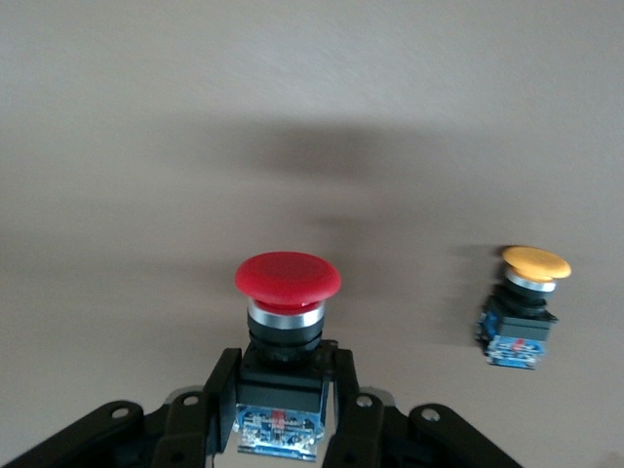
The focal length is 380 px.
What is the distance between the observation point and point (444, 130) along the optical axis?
241 mm

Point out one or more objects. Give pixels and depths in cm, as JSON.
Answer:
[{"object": "orange-capped button", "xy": [525, 305], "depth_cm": 24.6}]

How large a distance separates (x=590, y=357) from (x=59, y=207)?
412 mm

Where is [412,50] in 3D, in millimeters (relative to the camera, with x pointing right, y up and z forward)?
(60, 112, 227)

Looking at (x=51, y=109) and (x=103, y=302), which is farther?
(x=103, y=302)

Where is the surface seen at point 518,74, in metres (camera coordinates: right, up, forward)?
(0.125, 0.098, 0.228)

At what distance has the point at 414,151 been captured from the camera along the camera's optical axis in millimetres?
246

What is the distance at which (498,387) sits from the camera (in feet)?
0.983

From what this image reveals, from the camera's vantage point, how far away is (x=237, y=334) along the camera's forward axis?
11.63 inches

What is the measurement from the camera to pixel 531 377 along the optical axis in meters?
0.295

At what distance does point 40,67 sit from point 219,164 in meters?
0.128

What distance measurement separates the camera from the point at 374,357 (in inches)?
11.64

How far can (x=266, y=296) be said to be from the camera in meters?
0.129

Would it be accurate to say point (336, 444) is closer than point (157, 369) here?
Yes

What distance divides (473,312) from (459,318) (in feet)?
0.035

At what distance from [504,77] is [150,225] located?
0.835 feet

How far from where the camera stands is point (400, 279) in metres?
0.274

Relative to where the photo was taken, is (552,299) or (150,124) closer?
(150,124)
